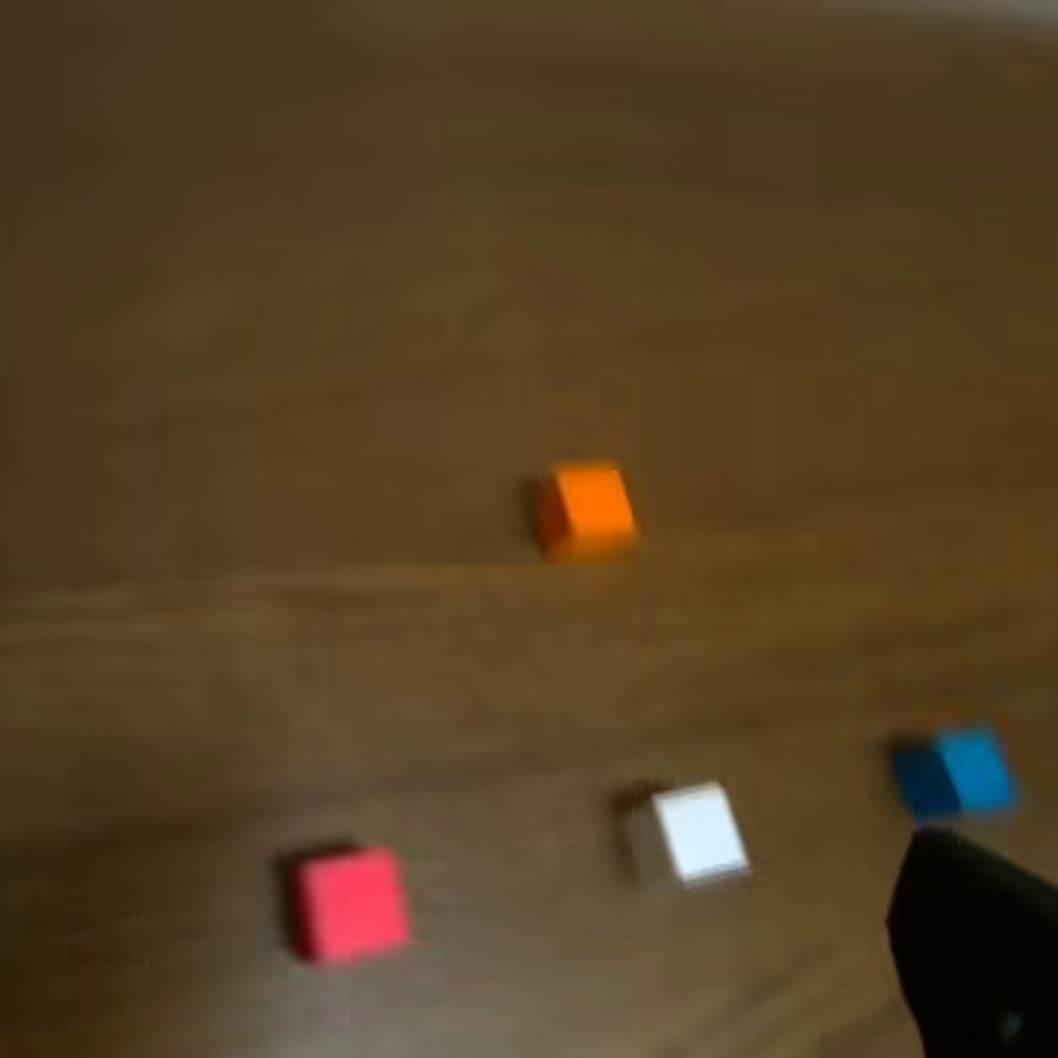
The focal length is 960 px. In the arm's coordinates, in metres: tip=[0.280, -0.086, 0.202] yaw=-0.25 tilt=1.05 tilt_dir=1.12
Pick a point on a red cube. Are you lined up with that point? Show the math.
Red cube: pixel (357, 921)
Spot straight below the gripper: (219, 1018)
Error right in the image ≈ 0.035 m
Error up in the image ≈ 0.028 m
Image right, in the arm's axes = (cos(yaw), sin(yaw)) = (cos(-0.25), sin(-0.25)) = (0.969, -0.247)
Image up, in the arm's axes = (-sin(yaw), cos(yaw)) = (0.247, 0.969)
Move = error right × image right + error up × image up = 0.035 × (0.969, -0.247) + 0.028 × (0.247, 0.969) = (0.041, 0.018) m
New position = tip + move = (0.280, -0.086) + (0.041, 0.018) = (0.321, -0.068) m
Distance to move = √(0.041² + 0.018²) = 0.045 m
Lined up (within 0.02 m)? 0.045 ≥ 0.02, so no
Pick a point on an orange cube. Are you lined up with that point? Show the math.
Orange cube: pixel (583, 518)
Spot straight below the gripper: (219, 1018)
Error right in the image ≈ 0.107 m
Error up in the image ≈ 0.174 m
Image right, in the arm's axes = (cos(yaw), sin(yaw)) = (cos(-0.25), sin(-0.25)) = (0.969, -0.247)
Image up, in the arm's axes = (-sin(yaw), cos(yaw)) = (0.247, 0.969)
Move = error right × image right + error up × image up = 0.107 × (0.969, -0.247) + 0.174 × (0.247, 0.969) = (0.147, 0.142) m
New position = tip + move = (0.280, -0.086) + (0.147, 0.142) = (0.427, 0.056) m
Distance to move = √(0.147² + 0.142²) = 0.204 m
Lined up (within 0.02 m)? 0.204 ≥ 0.02, so no
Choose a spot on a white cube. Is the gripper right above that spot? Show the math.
White cube: pixel (683, 827)
Spot straight below the gripper: (219, 1018)
Error right in the image ≈ 0.138 m
Error up in the image ≈ 0.063 m
Image right, in the arm's axes = (cos(yaw), sin(yaw)) = (cos(-0.25), sin(-0.25)) = (0.969, -0.247)
Image up, in the arm's axes = (-sin(yaw), cos(yaw)) = (0.247, 0.969)
Move = error right × image right + error up × image up = 0.138 × (0.969, -0.247) + 0.063 × (0.247, 0.969) = (0.149, 0.027) m
New position = tip + move = (0.280, -0.086) + (0.149, 0.027) = (0.429, -0.059) m
Distance to move = √(0.149² + 0.027²) = 0.151 m
Lined up (within 0.02 m)? 0.151 ≥ 0.02, so no
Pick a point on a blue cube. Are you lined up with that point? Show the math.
Blue cube: pixel (950, 768)
Spot straight below the gripper: (219, 1018)
Error right in the image ≈ 0.256 m
Error up in the image ≈ 0.097 m
Image right, in the arm's axes = (cos(yaw), sin(yaw)) = (cos(-0.25), sin(-0.25)) = (0.969, -0.247)
Image up, in the arm's axes = (-sin(yaw), cos(yaw)) = (0.247, 0.969)
Move = error right × image right + error up × image up = 0.256 × (0.969, -0.247) + 0.097 × (0.247, 0.969) = (0.272, 0.031) m
New position = tip + move = (0.280, -0.086) + (0.272, 0.031) = (0.552, -0.055) m
Distance to move = √(0.272² + 0.031²) = 0.274 m
Lined up (within 0.02 m)? 0.274 ≥ 0.02, so no
